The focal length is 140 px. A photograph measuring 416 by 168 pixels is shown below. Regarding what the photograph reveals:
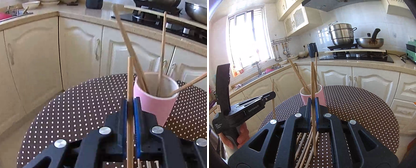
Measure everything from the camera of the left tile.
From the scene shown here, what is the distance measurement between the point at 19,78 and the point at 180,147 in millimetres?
1021

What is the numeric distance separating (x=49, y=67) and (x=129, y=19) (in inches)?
27.92

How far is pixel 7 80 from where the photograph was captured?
788 mm

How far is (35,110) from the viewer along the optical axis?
3.615 feet

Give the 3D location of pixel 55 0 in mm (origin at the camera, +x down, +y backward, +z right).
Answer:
(-791, -1192, -510)

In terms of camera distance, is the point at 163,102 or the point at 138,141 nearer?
the point at 138,141

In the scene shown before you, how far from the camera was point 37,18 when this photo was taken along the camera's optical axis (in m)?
0.794

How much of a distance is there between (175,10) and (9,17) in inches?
41.42

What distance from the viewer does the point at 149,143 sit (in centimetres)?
7.2

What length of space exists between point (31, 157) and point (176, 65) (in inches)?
26.73

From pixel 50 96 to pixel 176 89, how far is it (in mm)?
1158

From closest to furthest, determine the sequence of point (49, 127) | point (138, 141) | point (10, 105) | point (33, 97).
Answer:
1. point (138, 141)
2. point (49, 127)
3. point (10, 105)
4. point (33, 97)

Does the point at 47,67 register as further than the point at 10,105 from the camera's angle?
Yes

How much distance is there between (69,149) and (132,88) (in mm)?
87

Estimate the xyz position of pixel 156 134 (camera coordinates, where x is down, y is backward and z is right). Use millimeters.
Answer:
(30, -75, 29)

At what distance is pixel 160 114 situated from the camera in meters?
0.229

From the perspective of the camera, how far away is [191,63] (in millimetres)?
578

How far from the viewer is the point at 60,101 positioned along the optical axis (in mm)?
342

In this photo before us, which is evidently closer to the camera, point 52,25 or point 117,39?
point 117,39

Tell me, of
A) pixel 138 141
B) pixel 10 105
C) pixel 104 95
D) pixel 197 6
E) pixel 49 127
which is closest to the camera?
pixel 138 141

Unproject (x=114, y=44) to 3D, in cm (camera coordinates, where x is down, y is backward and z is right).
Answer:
(-21.9, -78.1, 6.1)

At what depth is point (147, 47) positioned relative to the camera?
676 mm

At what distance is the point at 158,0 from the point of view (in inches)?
27.09
